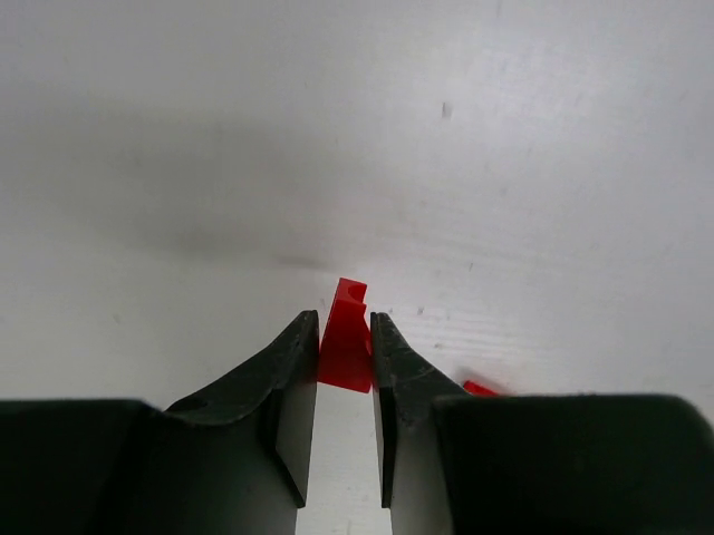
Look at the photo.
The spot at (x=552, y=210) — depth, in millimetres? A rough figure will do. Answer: 191 millimetres
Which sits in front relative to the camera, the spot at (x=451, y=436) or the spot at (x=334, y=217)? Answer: the spot at (x=451, y=436)
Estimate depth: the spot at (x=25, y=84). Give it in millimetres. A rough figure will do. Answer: 162 millimetres
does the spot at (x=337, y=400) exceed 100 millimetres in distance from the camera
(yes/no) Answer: yes
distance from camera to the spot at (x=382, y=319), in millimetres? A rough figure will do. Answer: 133 millimetres
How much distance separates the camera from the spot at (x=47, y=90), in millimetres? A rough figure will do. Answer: 164 millimetres
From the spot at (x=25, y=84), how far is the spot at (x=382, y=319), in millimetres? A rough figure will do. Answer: 160 millimetres
